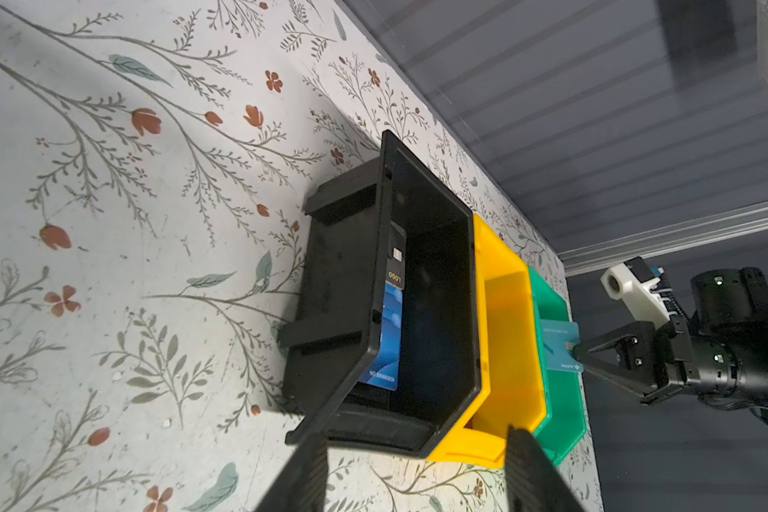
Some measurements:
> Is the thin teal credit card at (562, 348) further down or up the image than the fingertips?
up
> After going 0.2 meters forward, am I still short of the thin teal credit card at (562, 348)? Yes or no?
yes
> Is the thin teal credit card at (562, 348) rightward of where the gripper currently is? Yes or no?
yes
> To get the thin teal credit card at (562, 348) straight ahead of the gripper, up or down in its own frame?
down
